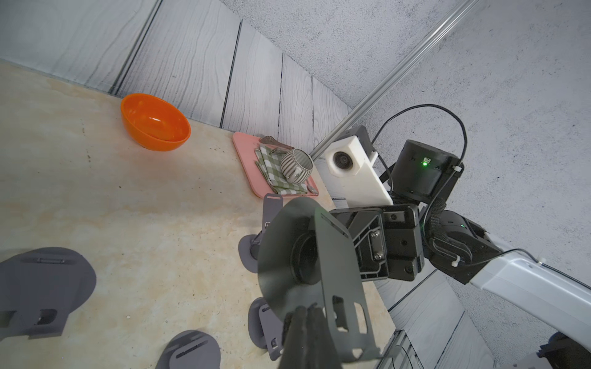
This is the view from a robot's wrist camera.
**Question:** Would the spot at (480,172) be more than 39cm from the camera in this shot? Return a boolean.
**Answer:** true

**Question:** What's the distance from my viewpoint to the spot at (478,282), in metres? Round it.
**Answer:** 0.25m

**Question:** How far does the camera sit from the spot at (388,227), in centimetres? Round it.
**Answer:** 21cm

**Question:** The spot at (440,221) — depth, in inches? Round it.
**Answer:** 10in

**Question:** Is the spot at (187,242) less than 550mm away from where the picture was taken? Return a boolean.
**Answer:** true

